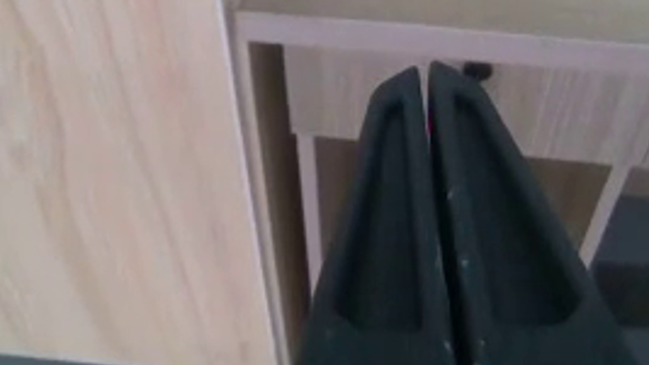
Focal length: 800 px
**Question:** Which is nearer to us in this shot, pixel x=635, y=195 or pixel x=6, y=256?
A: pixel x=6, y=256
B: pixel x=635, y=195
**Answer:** A: pixel x=6, y=256

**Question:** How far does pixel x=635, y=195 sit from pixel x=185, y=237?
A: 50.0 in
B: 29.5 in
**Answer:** B: 29.5 in

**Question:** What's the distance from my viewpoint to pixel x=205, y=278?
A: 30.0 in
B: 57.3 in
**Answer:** A: 30.0 in

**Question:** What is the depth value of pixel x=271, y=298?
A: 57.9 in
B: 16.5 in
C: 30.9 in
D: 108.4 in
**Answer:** C: 30.9 in

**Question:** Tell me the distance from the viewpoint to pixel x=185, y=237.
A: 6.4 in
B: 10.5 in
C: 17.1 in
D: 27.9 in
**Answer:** D: 27.9 in

